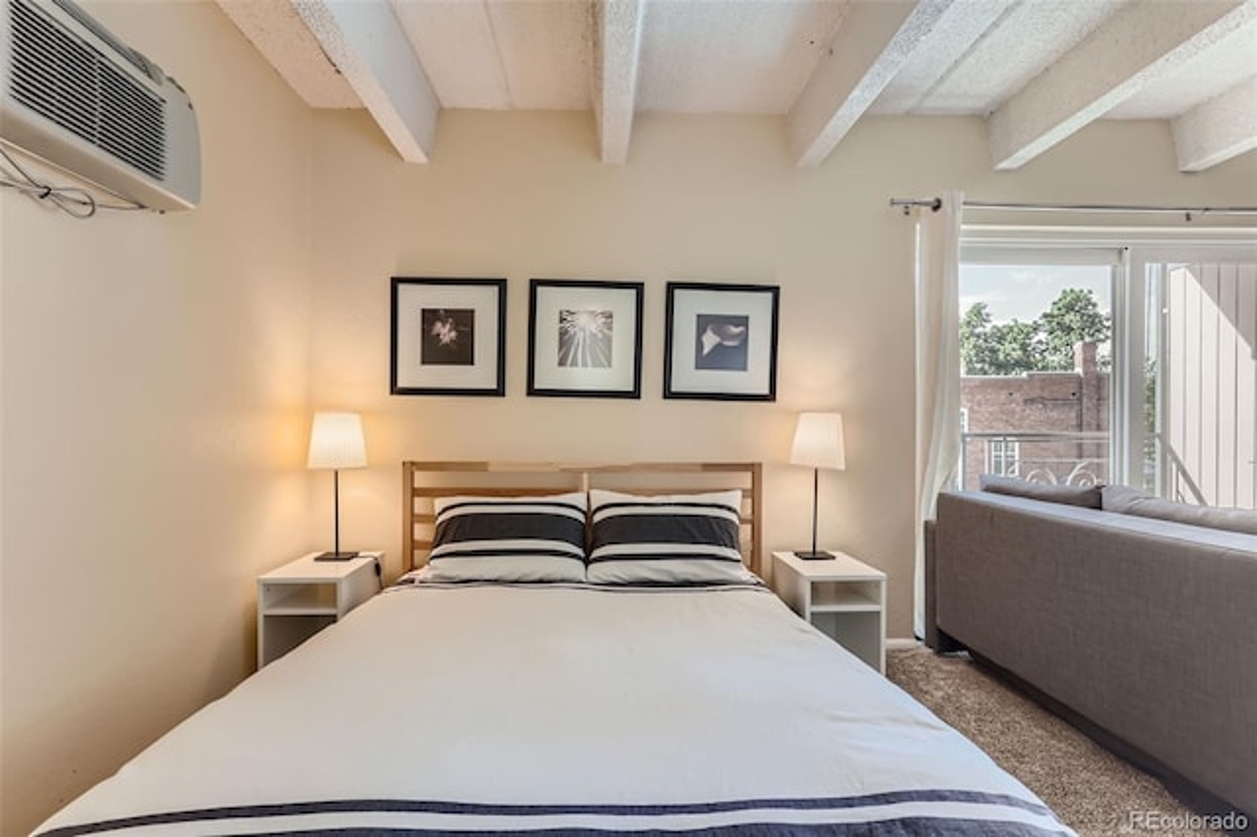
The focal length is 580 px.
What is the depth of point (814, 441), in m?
2.63
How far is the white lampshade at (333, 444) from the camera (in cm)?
250.8
